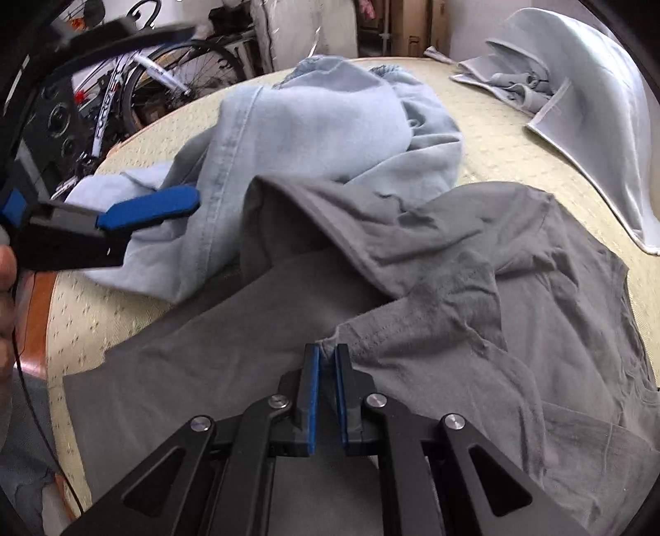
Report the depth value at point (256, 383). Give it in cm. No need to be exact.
About 14cm.

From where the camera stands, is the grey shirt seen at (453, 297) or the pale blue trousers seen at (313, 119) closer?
The grey shirt is the nearer one.

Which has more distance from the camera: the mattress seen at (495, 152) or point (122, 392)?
The mattress seen at (495, 152), it's more distant.

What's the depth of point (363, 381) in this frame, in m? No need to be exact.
Its depth is about 0.09m.

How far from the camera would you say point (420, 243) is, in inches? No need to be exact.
6in or so.

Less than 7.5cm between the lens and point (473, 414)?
No

